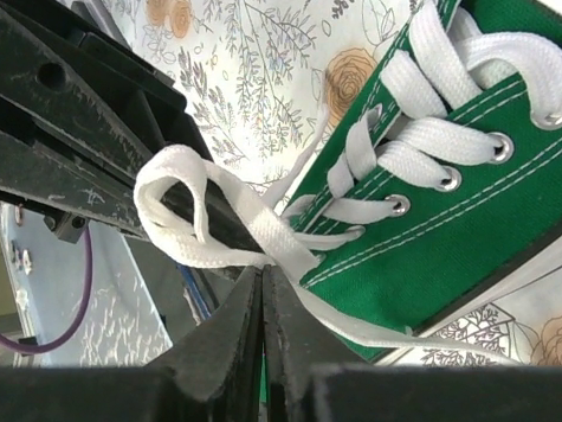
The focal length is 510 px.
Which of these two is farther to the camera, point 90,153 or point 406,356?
point 406,356

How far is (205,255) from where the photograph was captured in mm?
149

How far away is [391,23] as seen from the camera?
21.9 centimetres

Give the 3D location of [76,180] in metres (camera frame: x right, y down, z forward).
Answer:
(-0.061, -0.009, 0.150)

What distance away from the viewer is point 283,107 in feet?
0.912

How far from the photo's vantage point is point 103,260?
0.500 metres

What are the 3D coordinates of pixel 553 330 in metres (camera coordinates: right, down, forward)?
(0.093, 0.041, 0.177)

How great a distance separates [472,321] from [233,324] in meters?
0.135

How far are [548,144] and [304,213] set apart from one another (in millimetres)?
73

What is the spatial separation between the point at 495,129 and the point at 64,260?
22.35 inches

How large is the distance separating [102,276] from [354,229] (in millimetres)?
394

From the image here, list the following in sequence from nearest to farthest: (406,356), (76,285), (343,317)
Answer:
(343,317) → (406,356) → (76,285)

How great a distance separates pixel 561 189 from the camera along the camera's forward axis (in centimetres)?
14.3

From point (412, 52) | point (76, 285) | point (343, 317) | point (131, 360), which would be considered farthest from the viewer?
point (76, 285)

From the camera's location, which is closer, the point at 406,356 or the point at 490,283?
the point at 490,283

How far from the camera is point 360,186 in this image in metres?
0.160

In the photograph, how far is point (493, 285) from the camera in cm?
16.7

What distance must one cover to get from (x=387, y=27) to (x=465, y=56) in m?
0.086

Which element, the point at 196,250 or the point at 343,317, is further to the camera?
the point at 343,317

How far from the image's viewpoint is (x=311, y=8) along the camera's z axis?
0.256 metres

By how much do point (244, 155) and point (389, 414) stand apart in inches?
11.14

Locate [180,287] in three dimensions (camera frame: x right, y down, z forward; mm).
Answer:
(-74, 56, 376)

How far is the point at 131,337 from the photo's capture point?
17.92 inches
